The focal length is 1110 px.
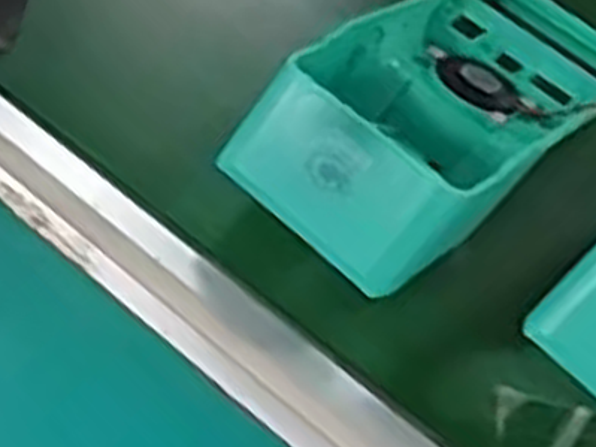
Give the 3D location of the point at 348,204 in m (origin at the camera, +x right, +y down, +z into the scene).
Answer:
(0.016, -0.007, 0.394)

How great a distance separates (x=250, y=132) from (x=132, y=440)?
0.387ft

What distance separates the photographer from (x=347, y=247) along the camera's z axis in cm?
39.3

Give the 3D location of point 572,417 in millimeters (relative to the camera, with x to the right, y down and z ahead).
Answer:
(89, 65, 410)

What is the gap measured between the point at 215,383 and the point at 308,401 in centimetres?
3.1

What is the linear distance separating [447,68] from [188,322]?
0.15m

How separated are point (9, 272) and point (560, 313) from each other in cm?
18.5

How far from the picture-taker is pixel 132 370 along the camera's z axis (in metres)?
0.38

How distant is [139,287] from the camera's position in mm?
396

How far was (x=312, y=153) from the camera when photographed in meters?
0.40

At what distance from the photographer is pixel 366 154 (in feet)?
1.29

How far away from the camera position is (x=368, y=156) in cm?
39.4

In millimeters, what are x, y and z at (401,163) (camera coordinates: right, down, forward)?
(33, -20, 391)

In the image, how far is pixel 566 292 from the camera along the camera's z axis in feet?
1.31

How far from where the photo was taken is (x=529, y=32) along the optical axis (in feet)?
1.64

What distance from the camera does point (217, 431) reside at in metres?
0.37
